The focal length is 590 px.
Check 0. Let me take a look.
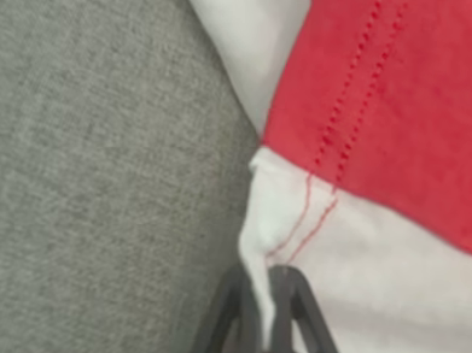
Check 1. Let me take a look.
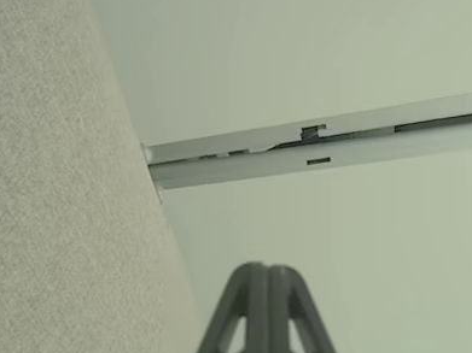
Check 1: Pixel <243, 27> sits 31.6 inches from the camera.
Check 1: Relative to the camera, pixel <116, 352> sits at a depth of 13.5 inches.
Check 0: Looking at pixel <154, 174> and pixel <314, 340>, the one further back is pixel <154, 174>.
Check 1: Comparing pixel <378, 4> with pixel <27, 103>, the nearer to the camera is pixel <27, 103>.
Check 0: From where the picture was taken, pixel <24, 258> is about 3.9 inches away.
